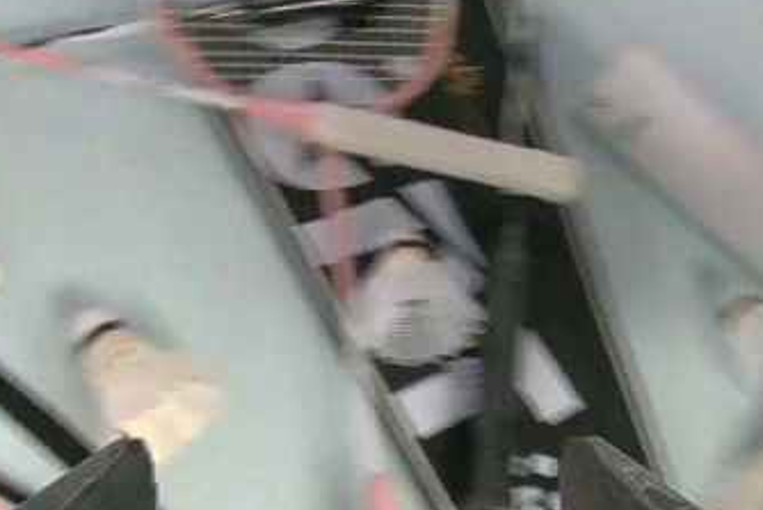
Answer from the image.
Assess: is the white shuttlecock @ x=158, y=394 narrow enough for a finger spread of 0.82 inches? Answer yes or no.
No
To place the white shuttlecock at the horizontal centre of the image, should we move it left or right?
Right
